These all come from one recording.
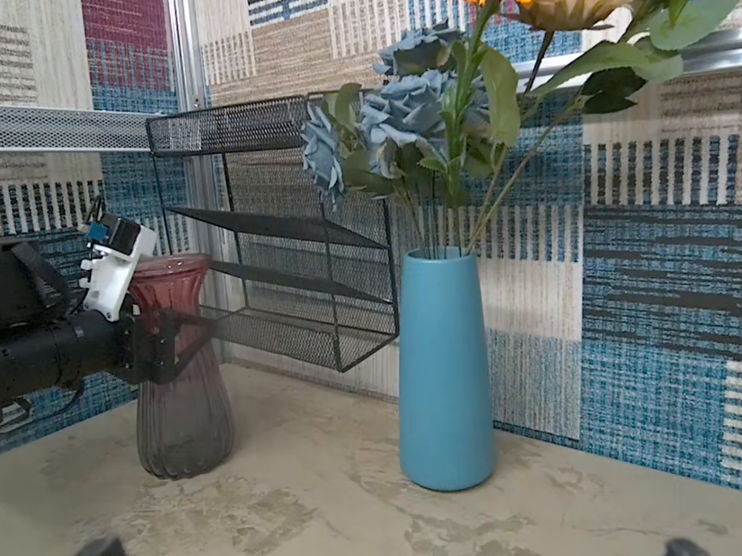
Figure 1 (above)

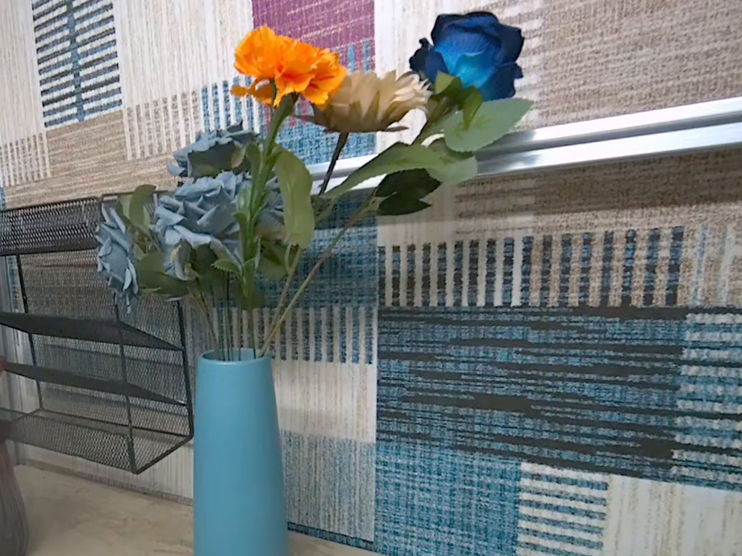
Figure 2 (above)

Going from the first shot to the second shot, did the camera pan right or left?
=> right
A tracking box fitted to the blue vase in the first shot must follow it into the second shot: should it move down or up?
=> down
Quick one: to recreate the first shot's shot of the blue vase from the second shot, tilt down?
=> yes
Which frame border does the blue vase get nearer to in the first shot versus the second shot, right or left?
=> right
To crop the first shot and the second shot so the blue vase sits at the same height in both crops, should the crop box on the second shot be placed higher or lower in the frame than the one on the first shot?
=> lower
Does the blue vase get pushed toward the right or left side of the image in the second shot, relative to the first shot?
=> left
